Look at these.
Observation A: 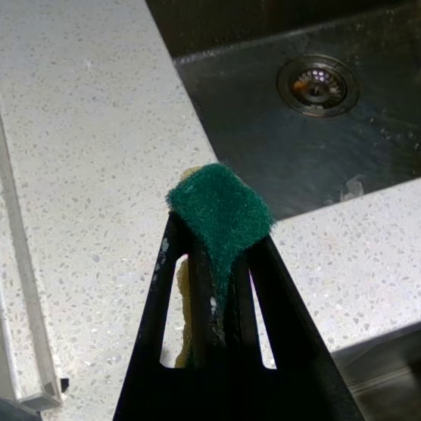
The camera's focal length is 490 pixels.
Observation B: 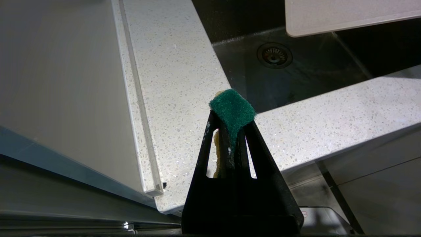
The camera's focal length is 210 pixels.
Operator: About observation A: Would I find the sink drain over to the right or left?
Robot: right
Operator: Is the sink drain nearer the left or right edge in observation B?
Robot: right
